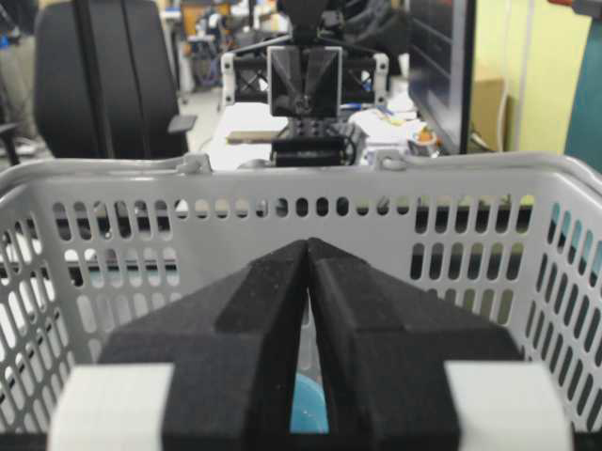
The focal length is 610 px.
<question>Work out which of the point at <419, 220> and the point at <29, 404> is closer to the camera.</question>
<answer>the point at <29, 404></answer>
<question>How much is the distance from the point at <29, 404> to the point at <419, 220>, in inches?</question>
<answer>9.7 inches</answer>
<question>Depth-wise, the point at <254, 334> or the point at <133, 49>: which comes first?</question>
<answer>the point at <254, 334></answer>
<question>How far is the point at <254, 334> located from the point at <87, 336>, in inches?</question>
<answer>13.5 inches</answer>
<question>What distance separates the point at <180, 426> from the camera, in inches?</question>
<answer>3.0 inches</answer>
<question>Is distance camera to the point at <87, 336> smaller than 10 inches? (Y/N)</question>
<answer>N</answer>
